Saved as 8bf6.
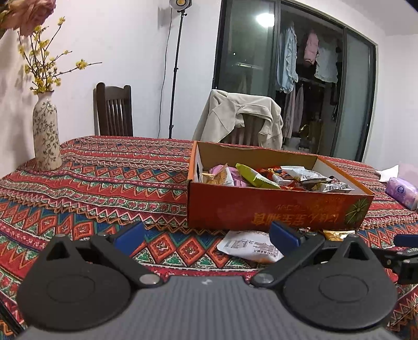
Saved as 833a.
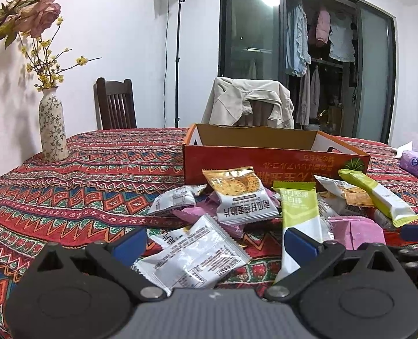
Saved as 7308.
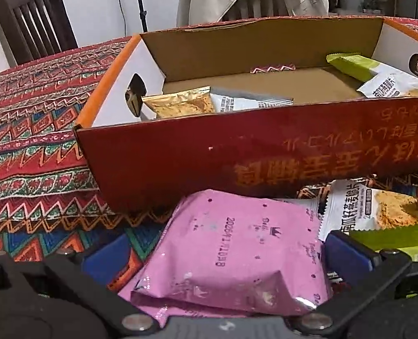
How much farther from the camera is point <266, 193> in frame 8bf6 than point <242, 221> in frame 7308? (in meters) 0.09m
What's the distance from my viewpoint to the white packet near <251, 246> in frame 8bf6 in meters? 0.22m
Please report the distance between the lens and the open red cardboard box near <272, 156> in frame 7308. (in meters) 0.18m
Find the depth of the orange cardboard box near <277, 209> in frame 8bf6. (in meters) 0.25m
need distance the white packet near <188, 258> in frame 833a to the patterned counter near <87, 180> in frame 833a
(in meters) 0.29m
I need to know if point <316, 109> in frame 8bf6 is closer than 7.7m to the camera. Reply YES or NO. YES
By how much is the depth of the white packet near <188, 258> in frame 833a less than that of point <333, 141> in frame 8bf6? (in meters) 2.12m
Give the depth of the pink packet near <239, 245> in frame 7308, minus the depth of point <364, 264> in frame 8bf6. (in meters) 0.08m
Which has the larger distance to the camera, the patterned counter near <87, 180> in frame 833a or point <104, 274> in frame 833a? The patterned counter near <87, 180> in frame 833a
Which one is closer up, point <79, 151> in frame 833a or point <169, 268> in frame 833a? Point <169, 268> in frame 833a
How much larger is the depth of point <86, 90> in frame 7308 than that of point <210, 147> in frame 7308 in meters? 0.23m
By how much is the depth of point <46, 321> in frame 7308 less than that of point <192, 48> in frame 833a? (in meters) 1.72m
